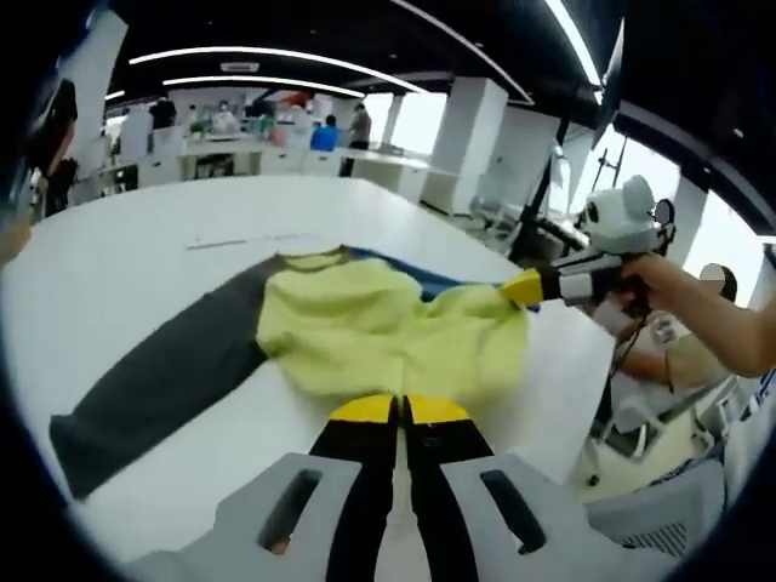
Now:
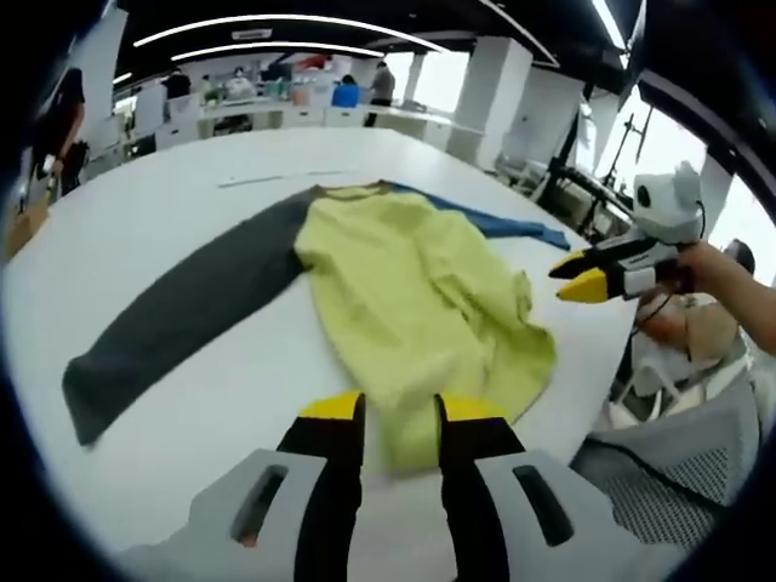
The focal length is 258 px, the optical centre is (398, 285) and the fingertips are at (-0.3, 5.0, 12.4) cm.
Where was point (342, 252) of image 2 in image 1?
[305, 333]
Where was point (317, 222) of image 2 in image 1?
[275, 301]
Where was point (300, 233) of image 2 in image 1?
[260, 314]
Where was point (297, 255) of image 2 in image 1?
[257, 342]
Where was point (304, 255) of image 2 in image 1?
[264, 342]
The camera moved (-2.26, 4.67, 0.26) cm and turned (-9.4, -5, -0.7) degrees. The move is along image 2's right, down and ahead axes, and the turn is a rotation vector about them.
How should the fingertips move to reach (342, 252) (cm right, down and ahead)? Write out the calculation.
Same point in image 1: (305, 333)
Lens distortion: too large to triangulate
Estimated depth ≈ 26.2 cm
Right of the camera = (x - centre x) · depth / focal length = (342 - 398) · 26.2 / 258 = -5.7 cm
Down from the camera = (y - centre y) · depth / focal length = (252 - 285) · 26.2 / 258 = -3.4 cm
From the fingertips = (right, down, depth) - fingertips = (-5.7, -3.4, 26.2) - (-0.3, 5.0, 12.4) = (-5.4, -8.4, 13.8) cm
Between the fingers? no
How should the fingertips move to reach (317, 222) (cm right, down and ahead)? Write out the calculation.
Same point in image 1: (275, 301)
Lens distortion: too large to triangulate
Estimated depth ≈ 30.3 cm
Right of the camera ≈ -10.1 cm
Down from the camera ≈ -7.8 cm
From the fingertips = (right, down, depth) - fingertips = (-10.1, -7.8, 30.3) - (-0.3, 5.0, 12.4) = (-9.8, -12.8, 17.9) cm
Between the fingers? no
